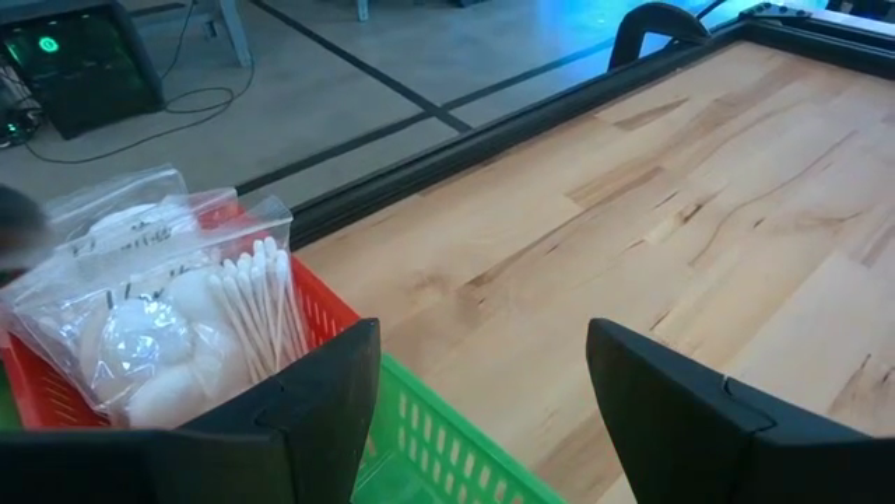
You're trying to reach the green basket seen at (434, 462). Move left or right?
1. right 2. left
2
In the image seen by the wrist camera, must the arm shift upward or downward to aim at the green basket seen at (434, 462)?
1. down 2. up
1
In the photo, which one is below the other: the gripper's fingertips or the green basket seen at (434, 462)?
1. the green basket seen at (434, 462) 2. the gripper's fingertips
1
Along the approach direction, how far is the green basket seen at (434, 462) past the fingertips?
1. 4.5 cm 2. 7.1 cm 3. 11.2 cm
1
